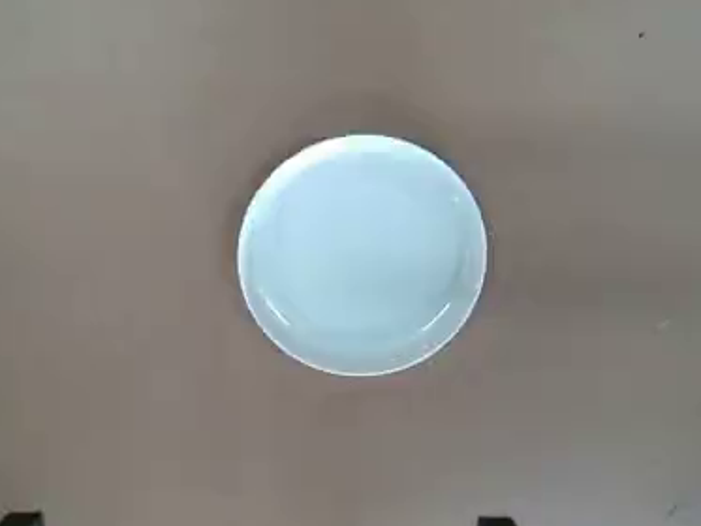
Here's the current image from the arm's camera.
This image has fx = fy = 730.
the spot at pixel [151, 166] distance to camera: 54.0 centimeters
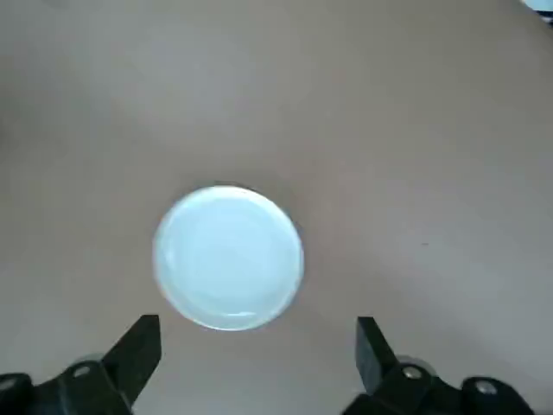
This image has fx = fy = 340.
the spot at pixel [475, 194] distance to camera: 42.9 centimeters
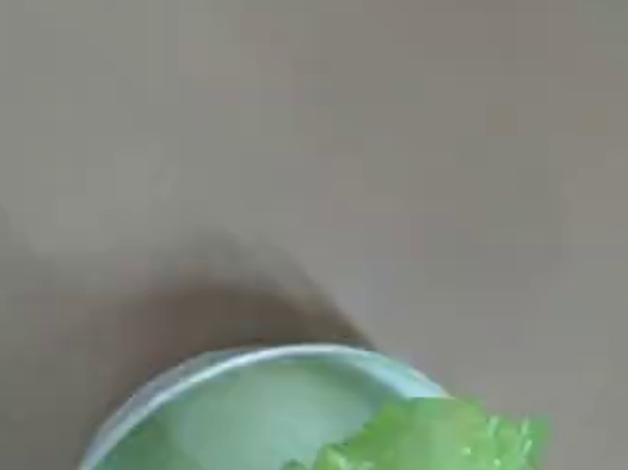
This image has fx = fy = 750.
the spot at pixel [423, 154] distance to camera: 22.3 centimeters
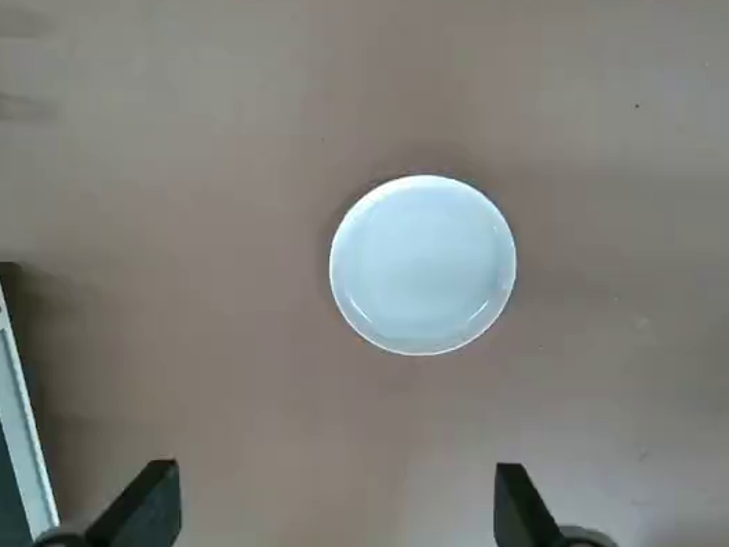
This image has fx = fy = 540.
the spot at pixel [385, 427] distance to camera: 60.6 centimeters
